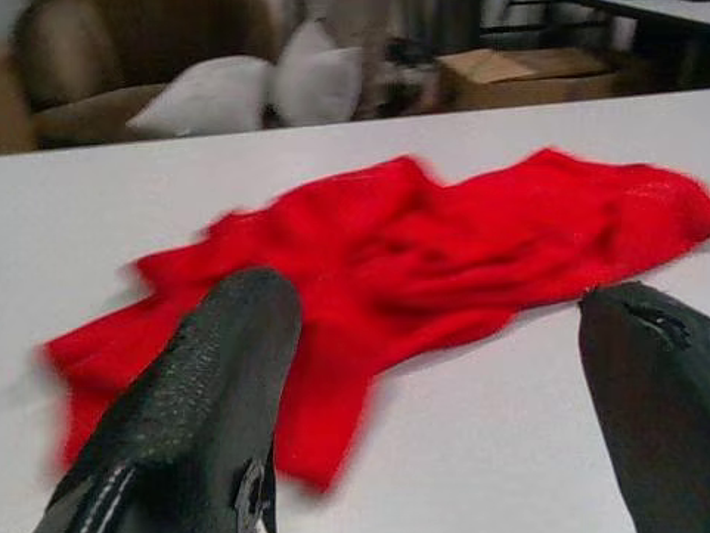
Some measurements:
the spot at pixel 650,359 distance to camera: 8 cm.
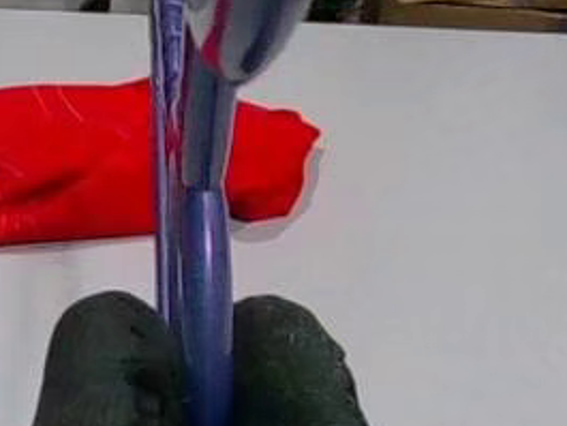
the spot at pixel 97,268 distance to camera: 37 cm.
